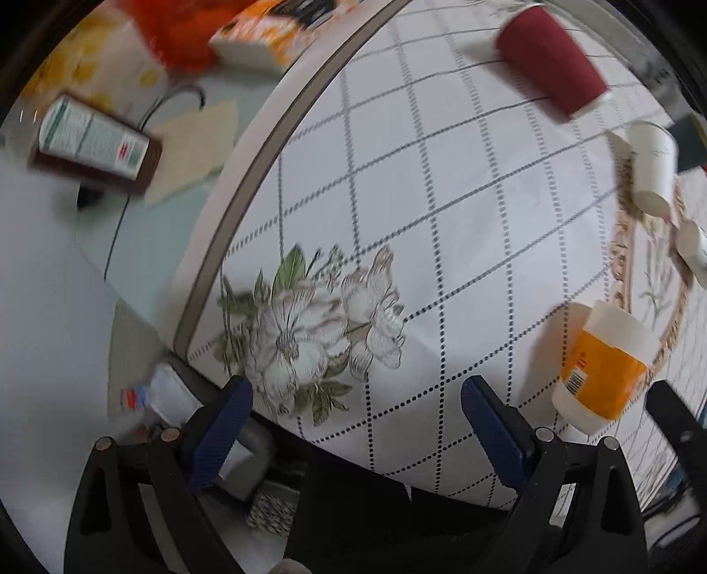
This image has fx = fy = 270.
For this image, determine the depth of the point at (170,176). 21.0 cm.
For this image, determine the depth of the point at (341,193). 19.2 cm.
For this image, determine the depth of the point at (227,127). 20.0 cm.
For this image, determine the depth of the point at (537,407). 18.3 cm.
For this image, determine the depth of the point at (242,180). 20.0 cm.
For this image, determine the depth of the point at (150,421). 53.1 cm.
Depth to the point at (167,175), please. 21.0 cm.
